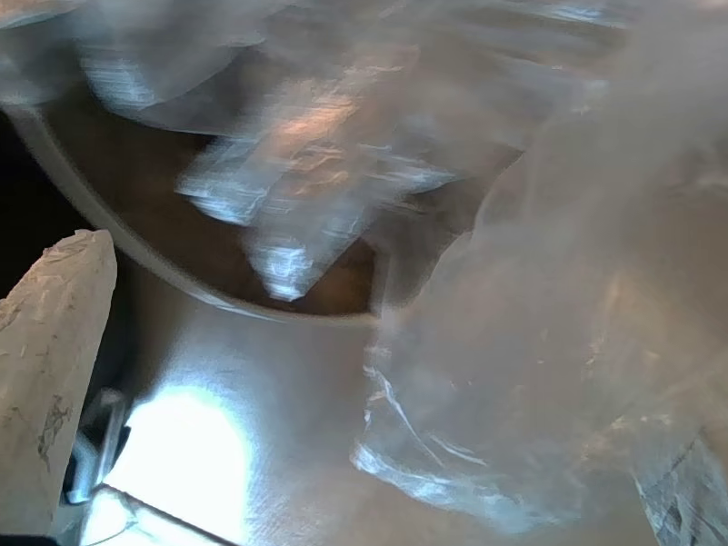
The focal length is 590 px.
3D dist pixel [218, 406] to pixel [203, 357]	8.4 cm
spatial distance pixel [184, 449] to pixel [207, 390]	13.6 cm
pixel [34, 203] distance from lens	50.9 cm
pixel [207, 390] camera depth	79.1 cm
